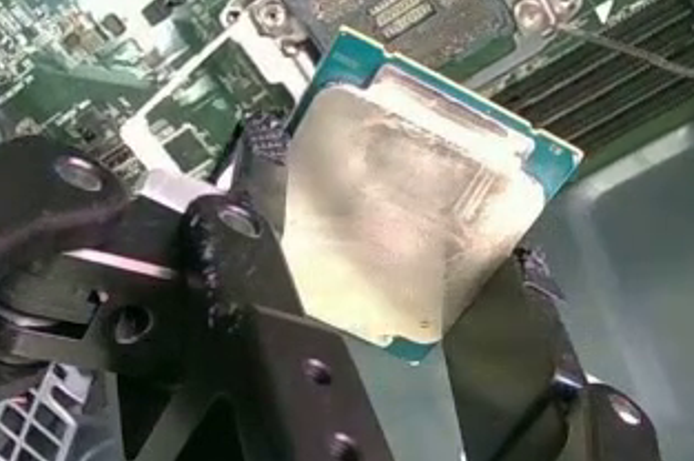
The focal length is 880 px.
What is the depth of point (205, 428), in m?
0.092
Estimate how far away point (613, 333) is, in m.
0.263
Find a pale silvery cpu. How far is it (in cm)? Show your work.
Location: (406, 209)
Edge pixels: (286, 138), (500, 265)
Apparent span = √((500 − 286)² + (265 − 138)²) = 249 px
Real span ≈ 4.3 cm
Distance from the camera = focal length × real span ÷ apparent span = 880 × 4.3 ÷ 249 = 15.2 cm
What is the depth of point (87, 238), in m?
0.100
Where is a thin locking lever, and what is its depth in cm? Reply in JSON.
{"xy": [668, 63], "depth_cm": 29.5}
